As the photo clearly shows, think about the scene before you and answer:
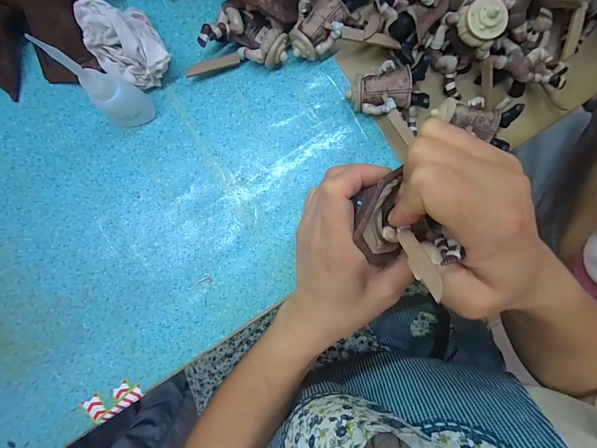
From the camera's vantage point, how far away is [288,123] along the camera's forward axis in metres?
0.257

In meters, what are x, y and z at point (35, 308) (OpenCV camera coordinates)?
(-0.233, 0.075, 0.250)

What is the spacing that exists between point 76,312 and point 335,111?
0.944ft

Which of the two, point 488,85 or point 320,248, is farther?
point 488,85

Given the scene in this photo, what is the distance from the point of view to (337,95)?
10.17 inches

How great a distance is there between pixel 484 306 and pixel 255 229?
0.171 m

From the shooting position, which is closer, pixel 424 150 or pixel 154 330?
pixel 424 150

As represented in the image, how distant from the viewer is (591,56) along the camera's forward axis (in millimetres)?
268

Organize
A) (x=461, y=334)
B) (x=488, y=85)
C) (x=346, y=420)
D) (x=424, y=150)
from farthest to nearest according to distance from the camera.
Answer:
(x=461, y=334), (x=488, y=85), (x=346, y=420), (x=424, y=150)

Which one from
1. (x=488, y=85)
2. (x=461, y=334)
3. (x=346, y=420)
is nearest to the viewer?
(x=346, y=420)

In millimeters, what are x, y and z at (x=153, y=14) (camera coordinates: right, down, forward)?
(-123, -177, 250)

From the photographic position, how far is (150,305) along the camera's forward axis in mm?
256

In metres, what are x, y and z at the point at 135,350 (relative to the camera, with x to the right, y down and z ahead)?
(-0.146, 0.112, 0.256)

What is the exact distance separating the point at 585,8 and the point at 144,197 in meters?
0.372

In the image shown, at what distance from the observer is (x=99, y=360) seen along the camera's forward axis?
255mm

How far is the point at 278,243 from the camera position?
260mm

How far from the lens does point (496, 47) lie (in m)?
0.245

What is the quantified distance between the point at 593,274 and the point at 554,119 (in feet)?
0.457

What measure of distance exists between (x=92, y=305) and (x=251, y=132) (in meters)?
0.207

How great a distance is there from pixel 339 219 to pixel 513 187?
8.5 centimetres

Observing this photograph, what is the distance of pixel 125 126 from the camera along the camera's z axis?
251 millimetres

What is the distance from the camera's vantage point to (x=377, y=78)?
23.6 cm

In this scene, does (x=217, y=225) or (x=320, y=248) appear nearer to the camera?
(x=320, y=248)
